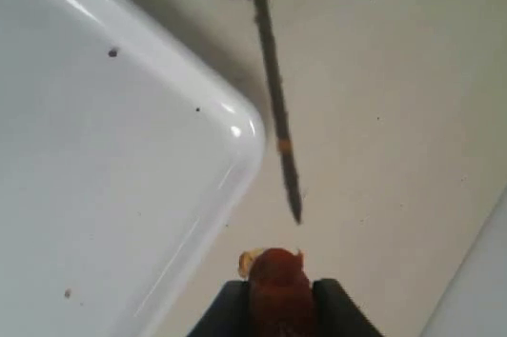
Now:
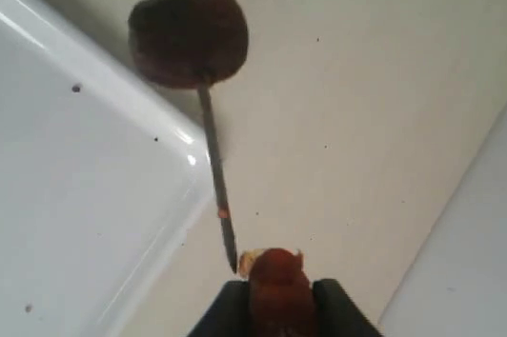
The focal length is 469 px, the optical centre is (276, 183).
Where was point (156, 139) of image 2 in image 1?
[198, 109]
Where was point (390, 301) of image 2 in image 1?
[447, 289]
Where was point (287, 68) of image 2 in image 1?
[337, 28]
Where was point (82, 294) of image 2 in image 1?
[123, 279]
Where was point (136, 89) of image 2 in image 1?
[175, 51]
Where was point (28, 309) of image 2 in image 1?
[67, 295]
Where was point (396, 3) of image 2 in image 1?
out of view
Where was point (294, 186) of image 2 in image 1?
[344, 162]
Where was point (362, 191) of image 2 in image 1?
[418, 168]
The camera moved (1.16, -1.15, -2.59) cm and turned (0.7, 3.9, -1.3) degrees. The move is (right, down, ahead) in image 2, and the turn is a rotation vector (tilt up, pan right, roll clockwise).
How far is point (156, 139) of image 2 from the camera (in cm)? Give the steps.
Same point in image 1: (198, 109)
Lens distortion: small
Corrected for the turn = (198, 109) rotated by (-0.7, -3.9, 1.3) degrees = (167, 112)
Shift in y = 112 - 139 = -27 px
Pixels from centre = 112 - 183 = -71 px
Depth = (focal length * move down - pixels from centre * move ahead) / shift = (469 * (-1.15) - (-71) * (-2.59)) / (-27) = (-539.35 - 183.89) / (-27) = -723.24 / (-27) = 26.8 cm
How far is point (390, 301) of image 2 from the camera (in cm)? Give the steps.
Same point in image 1: (447, 289)
Lens distortion: small
Corrected for the turn = (447, 289) rotated by (-0.7, -3.9, 1.3) degrees = (410, 296)
Shift in x = 410 - 390 = 20 px
Pixels from centre = 410 - 276 = 134 px
Depth = (focal length * move right - pixels from centre * move ahead) / shift = (469 * 1.16 - 134 * (-2.59)) / 20 = (544.04 - (-347.06)) / 20 = 891.1 / 20 = 44.6 cm
